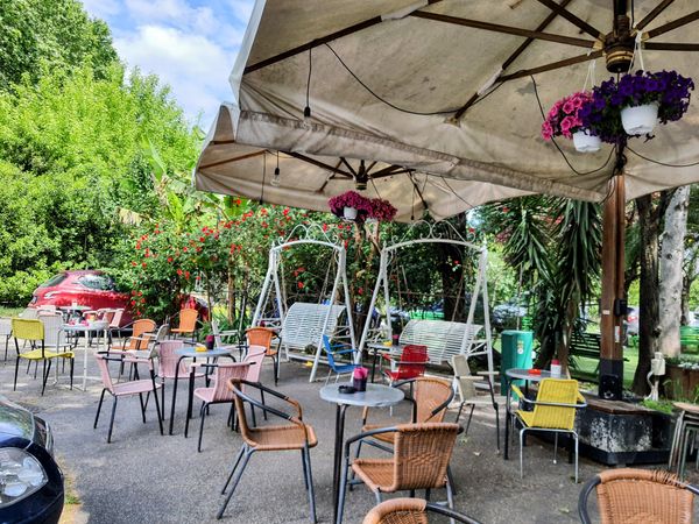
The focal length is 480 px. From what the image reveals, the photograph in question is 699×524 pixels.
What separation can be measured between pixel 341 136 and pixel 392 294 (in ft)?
22.4

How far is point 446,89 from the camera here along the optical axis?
4.16 m

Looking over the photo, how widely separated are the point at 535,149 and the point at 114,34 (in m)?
32.6

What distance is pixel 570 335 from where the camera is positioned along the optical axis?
791 centimetres

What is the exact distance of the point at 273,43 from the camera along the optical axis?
3.12 m

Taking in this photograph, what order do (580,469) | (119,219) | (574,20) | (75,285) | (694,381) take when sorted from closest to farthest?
(574,20)
(580,469)
(694,381)
(75,285)
(119,219)

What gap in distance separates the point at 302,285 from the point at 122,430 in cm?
541

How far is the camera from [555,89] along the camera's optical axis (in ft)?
14.8

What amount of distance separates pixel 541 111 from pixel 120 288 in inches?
444

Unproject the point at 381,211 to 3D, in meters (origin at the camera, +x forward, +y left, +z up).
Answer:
(7.00, -0.46, 0.73)

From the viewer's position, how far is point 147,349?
7.67 m

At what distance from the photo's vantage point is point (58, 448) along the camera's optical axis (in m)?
4.41

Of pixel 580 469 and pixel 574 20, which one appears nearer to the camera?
pixel 574 20

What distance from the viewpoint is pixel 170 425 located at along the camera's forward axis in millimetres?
4996

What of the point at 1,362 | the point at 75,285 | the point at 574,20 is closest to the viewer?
the point at 574,20

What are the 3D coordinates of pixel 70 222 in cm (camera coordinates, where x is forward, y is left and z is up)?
(1556, 897, 126)

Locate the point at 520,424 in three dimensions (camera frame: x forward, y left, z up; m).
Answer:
(4.77, -1.68, -1.60)

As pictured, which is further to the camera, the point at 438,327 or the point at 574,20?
the point at 438,327

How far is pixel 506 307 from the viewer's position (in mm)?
10586

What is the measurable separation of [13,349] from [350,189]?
784 centimetres

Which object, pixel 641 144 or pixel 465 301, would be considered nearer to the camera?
pixel 641 144

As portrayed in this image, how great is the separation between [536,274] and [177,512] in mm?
7764

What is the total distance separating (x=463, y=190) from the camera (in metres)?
6.97
